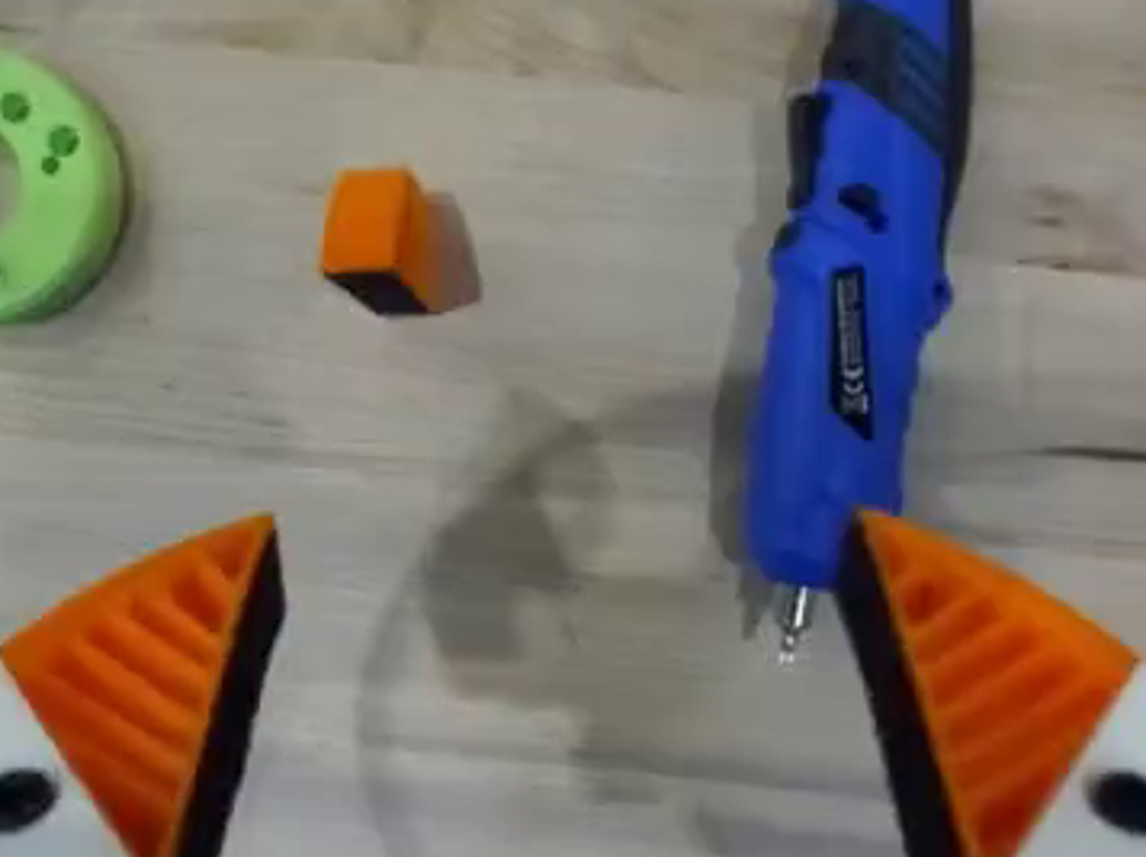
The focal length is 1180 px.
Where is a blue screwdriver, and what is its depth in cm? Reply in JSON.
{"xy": [852, 248], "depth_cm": 34.8}
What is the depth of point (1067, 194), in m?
0.387
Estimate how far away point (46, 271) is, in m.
0.375
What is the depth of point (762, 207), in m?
0.389
